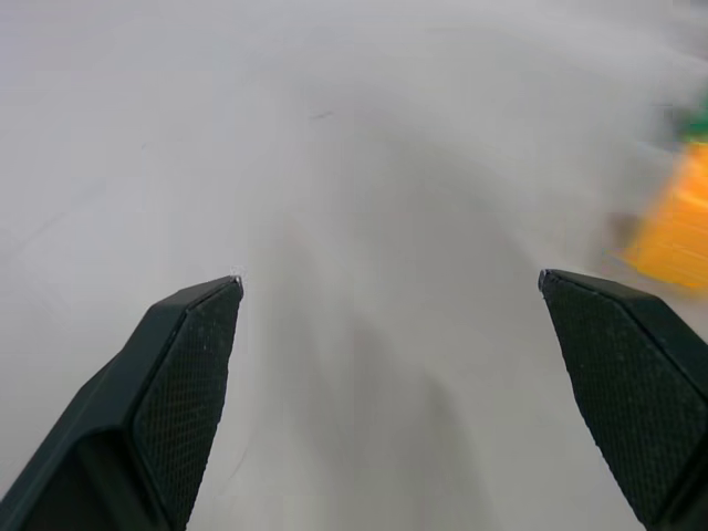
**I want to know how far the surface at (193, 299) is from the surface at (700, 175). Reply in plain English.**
From the surface at (193, 299) to the surface at (700, 175) it is 16.0 centimeters.

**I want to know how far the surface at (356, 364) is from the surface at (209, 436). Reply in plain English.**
From the surface at (356, 364) to the surface at (209, 436) it is 7.6 centimeters.

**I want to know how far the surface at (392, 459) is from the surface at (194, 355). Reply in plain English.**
From the surface at (392, 459) to the surface at (194, 355) it is 8.2 centimeters.

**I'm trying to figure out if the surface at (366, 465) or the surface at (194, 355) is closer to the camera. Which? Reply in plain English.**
Between the surface at (366, 465) and the surface at (194, 355), the lens is nearest to the surface at (194, 355).

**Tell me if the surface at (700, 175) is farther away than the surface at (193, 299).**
yep

